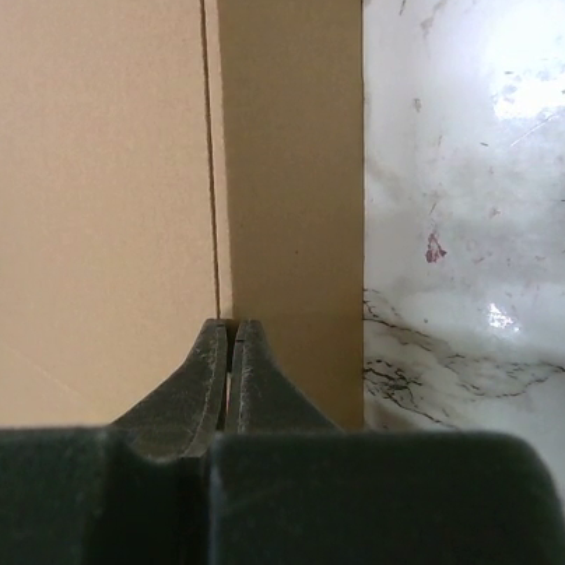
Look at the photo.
Question: Is the target, the cardboard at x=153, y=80, left or right of where the fingers are?
Answer: left

Question: How much more forward travel do the fingers need to be level with the cardboard?
Answer: 58 mm

